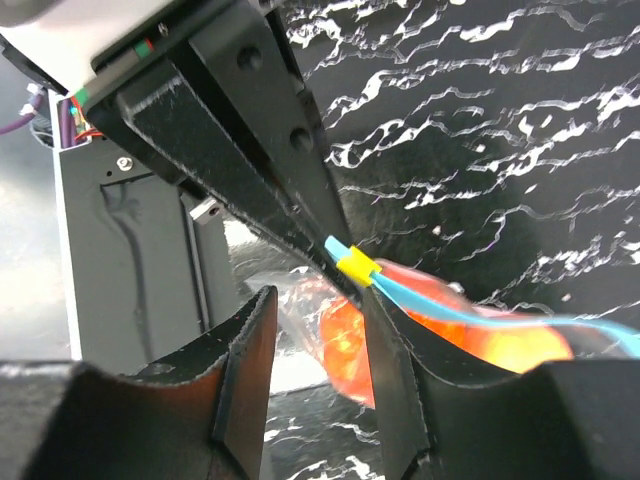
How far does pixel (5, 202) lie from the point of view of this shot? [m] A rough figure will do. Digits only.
0.41
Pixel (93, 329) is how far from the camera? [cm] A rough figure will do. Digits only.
37
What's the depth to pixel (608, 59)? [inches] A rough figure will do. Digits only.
15
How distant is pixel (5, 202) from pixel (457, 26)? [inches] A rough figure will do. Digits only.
20
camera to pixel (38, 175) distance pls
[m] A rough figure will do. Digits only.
0.41
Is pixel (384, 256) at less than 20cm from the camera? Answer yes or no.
No
